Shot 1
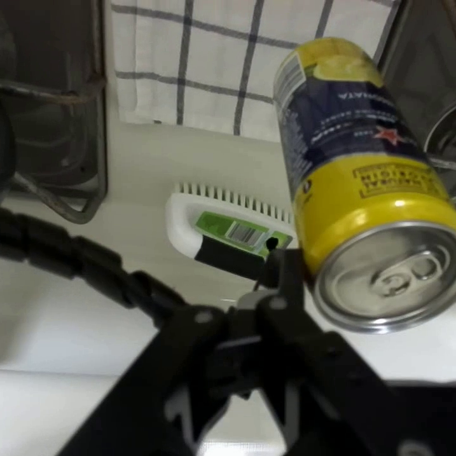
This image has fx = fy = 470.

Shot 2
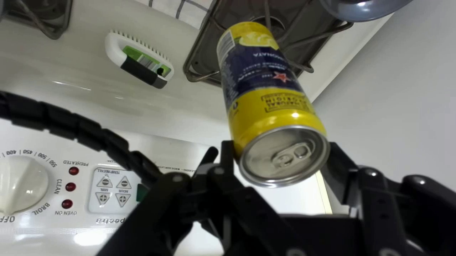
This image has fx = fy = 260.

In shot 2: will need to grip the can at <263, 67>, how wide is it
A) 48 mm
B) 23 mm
A) 48 mm

